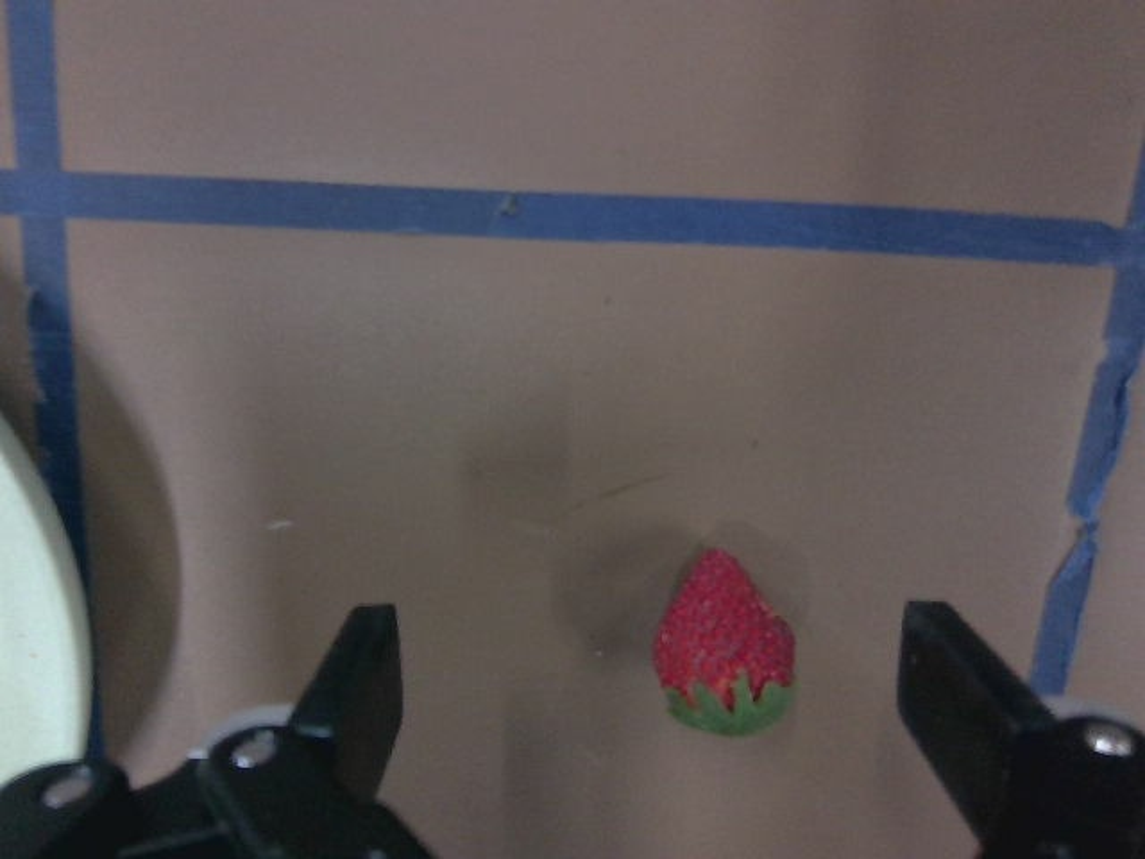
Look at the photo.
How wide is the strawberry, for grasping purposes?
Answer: 31mm
